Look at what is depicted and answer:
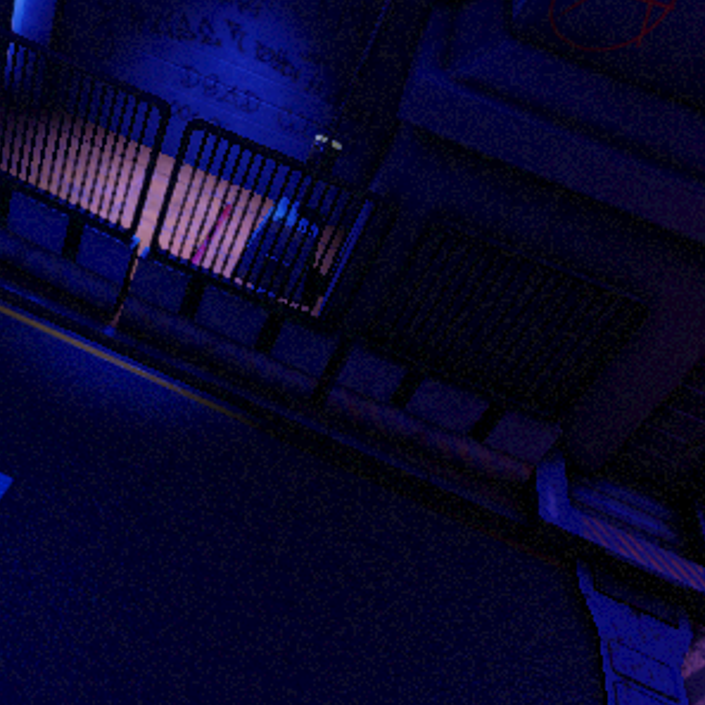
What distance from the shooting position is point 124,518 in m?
7.42

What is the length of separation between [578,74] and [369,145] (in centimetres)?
441

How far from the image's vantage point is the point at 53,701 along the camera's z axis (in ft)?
19.8

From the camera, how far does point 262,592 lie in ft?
24.8

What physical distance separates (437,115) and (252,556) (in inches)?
188

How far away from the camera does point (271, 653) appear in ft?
23.5

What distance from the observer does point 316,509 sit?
28.1 feet

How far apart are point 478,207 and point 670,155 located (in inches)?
73.1

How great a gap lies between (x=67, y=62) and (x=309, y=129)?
196 inches

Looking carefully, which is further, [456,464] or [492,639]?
[456,464]

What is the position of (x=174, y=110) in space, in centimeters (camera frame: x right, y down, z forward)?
(-293, -399, 1179)

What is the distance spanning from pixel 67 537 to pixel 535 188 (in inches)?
231

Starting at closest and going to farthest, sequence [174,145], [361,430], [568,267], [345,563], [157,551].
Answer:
1. [157,551]
2. [345,563]
3. [568,267]
4. [361,430]
5. [174,145]

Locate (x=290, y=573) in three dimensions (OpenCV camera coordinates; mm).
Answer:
(-678, 2135, 7853)

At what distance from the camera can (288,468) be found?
8791 mm

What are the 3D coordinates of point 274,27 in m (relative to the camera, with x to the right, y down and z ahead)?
(-1.17, -4.87, 10.81)

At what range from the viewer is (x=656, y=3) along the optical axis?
7483 mm

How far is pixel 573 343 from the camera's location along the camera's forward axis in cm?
938

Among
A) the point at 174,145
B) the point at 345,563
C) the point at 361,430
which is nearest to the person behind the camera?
the point at 345,563

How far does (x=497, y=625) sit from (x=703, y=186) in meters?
4.82

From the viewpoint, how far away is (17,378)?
8.00 meters

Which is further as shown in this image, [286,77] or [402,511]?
[286,77]

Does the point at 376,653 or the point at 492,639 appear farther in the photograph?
the point at 492,639
